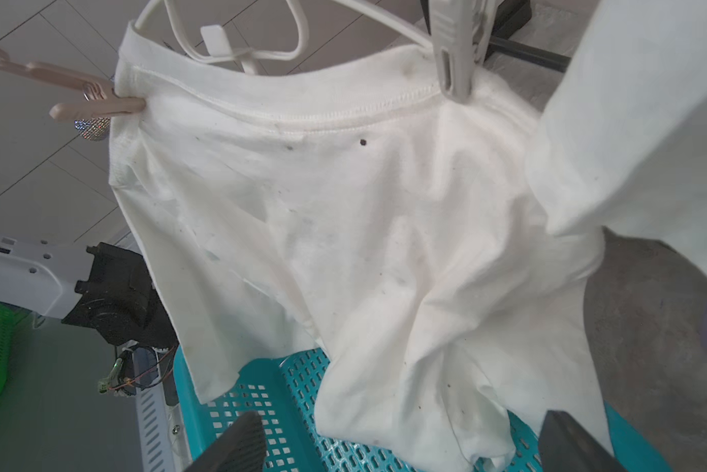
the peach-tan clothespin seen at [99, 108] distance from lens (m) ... 0.234
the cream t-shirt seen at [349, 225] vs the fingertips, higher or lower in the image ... higher
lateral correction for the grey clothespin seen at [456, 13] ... right
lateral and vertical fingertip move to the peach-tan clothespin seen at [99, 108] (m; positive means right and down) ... (-0.209, -0.054)
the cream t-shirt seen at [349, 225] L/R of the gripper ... left
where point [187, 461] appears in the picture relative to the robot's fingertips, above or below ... below
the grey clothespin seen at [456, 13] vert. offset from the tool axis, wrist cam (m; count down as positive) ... -0.098
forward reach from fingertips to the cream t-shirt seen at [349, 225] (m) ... 0.141
